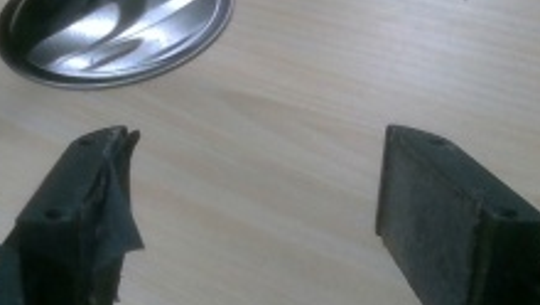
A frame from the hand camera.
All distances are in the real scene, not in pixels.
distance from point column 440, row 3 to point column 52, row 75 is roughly 23 centimeters
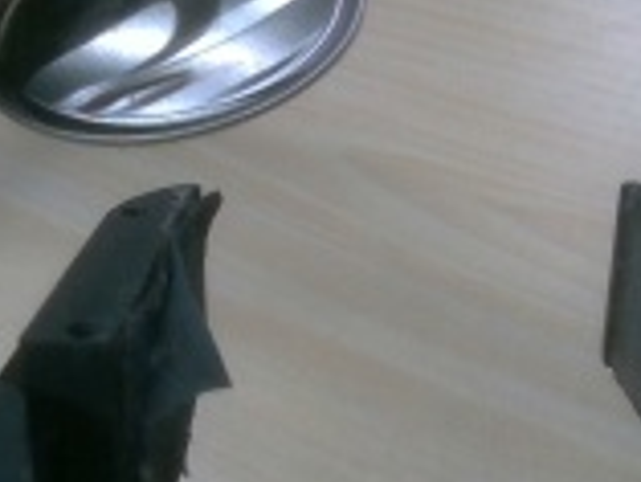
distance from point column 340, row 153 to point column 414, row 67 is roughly 5 centimeters
